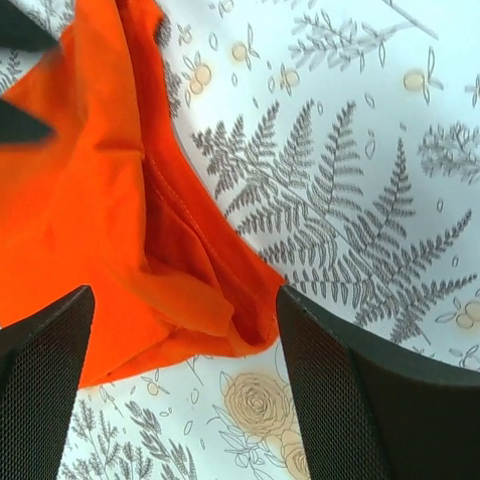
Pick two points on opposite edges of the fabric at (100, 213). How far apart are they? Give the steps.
True size ≈ 21.5 cm
Opposite edges: (35, 68), (169, 364)
Size in pixels = √((169 − 35)² + (364 − 68)²) = 325 px
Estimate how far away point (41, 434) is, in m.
0.10
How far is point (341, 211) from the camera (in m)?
0.20
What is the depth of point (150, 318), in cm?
24.2
